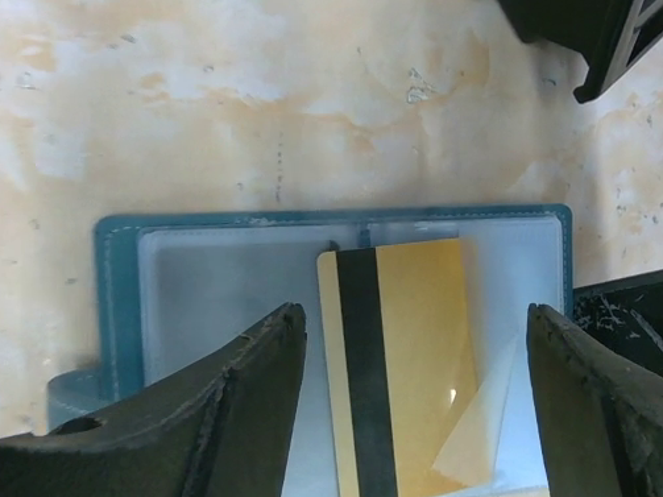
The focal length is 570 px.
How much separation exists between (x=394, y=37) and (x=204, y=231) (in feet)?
0.296

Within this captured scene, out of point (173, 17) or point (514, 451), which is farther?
point (514, 451)

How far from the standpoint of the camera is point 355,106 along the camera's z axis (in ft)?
0.617

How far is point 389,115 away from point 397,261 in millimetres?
51

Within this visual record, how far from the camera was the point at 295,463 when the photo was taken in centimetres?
17.6

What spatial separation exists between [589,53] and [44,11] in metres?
0.160

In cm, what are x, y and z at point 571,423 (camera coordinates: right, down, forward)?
(4.5, 3.3, 10.1)

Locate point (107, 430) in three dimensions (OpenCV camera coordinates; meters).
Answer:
(-0.027, 0.022, 0.073)

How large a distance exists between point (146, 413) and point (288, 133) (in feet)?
0.382

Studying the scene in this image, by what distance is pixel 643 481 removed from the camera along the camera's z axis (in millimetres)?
68

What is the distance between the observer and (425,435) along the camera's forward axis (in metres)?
0.186

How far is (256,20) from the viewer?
178 millimetres

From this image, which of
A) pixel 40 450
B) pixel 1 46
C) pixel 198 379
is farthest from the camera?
pixel 1 46

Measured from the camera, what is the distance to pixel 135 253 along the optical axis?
0.163 m

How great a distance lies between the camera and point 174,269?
0.164 meters

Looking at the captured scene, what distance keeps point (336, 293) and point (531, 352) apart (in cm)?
6.3

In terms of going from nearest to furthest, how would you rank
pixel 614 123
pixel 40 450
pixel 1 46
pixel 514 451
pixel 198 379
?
pixel 40 450 < pixel 198 379 < pixel 1 46 < pixel 514 451 < pixel 614 123

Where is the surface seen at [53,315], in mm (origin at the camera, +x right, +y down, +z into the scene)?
(-74, 18, 166)

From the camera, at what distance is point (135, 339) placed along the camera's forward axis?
0.163m

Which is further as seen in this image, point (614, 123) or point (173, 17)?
point (614, 123)

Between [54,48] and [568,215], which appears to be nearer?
[54,48]

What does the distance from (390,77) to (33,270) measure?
0.396 ft

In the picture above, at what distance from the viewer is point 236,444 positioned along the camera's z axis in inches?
3.79
